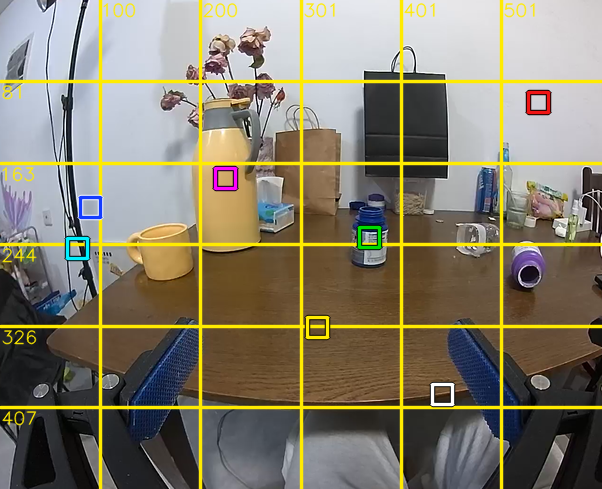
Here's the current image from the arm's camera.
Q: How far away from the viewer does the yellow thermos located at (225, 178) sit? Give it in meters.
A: 0.529 m.
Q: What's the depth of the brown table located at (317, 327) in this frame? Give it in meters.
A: 0.337 m.
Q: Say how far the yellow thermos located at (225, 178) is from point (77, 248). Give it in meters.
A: 1.156 m.
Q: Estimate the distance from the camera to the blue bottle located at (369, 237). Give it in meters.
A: 0.471 m.
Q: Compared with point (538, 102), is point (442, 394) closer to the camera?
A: Yes.
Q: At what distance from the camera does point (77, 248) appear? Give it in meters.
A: 1.133 m.
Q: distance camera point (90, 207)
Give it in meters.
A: 1.076 m.
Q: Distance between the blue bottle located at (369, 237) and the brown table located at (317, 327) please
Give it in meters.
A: 0.197 m.
